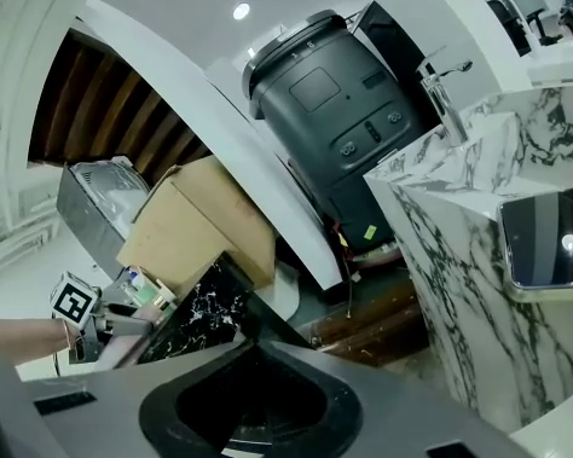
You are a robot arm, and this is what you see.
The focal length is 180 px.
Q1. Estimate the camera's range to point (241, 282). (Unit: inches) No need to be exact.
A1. 20 inches

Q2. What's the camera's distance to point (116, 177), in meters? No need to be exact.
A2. 1.00 meters

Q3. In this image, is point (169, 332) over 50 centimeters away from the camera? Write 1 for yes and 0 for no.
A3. 0

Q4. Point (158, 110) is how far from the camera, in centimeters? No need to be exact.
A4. 140 centimeters

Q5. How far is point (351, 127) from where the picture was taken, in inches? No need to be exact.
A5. 25 inches

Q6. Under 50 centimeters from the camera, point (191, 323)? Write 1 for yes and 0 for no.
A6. 1

